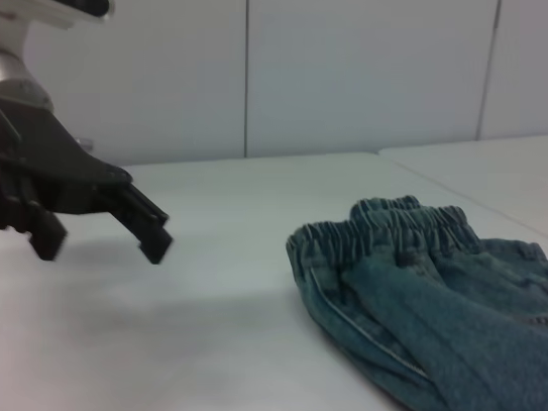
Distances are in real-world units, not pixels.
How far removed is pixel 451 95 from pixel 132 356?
2.239 ft

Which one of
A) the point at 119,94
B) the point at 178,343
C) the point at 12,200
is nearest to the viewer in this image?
the point at 12,200

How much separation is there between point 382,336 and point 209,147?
1.635 ft

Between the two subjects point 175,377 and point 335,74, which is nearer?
point 175,377

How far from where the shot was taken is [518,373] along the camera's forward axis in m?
0.319

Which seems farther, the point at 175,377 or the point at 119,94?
the point at 119,94

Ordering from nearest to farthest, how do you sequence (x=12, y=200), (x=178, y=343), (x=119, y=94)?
(x=12, y=200), (x=178, y=343), (x=119, y=94)

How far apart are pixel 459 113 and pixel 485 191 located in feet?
0.757

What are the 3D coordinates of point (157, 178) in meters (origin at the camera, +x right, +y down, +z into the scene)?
(-0.143, -0.034, 0.752)

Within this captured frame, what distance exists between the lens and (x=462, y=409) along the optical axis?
1.054 feet

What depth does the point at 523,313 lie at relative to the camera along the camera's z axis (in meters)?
0.426

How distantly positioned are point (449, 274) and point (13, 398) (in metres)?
0.301

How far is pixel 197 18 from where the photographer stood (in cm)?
76.0

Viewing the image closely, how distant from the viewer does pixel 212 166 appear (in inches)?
31.81

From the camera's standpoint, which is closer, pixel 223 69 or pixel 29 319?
pixel 29 319

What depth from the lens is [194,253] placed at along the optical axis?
54.0 cm

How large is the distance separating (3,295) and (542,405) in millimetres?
370

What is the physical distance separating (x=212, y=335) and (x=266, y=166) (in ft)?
1.399

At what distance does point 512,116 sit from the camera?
3.148 feet

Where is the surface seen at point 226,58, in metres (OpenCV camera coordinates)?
(-0.061, -0.190, 0.790)

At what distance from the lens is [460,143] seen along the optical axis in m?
0.944

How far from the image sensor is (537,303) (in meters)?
0.431

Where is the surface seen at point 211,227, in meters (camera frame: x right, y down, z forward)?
(-0.062, 0.022, 0.601)
